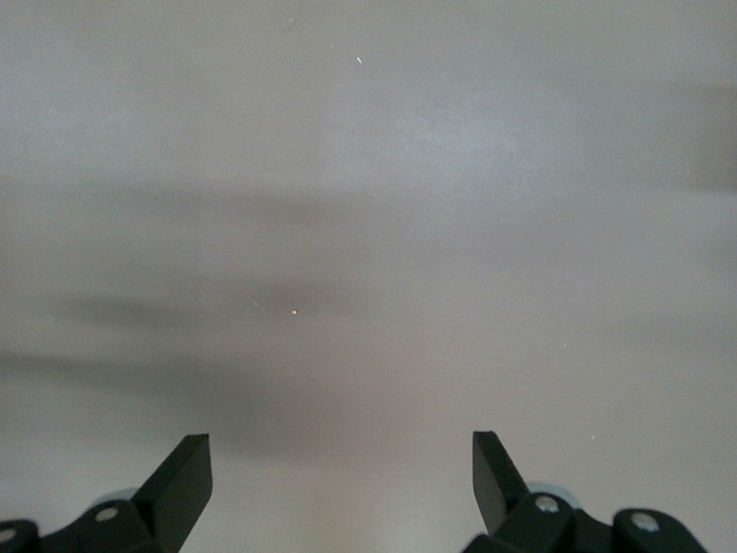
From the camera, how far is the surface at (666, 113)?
17.6 in
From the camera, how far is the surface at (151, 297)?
19.9 in
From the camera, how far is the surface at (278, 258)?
19.4 in
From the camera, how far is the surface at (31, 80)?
17.8 in
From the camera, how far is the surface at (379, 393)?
20.8 in
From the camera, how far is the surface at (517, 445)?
21.3 in
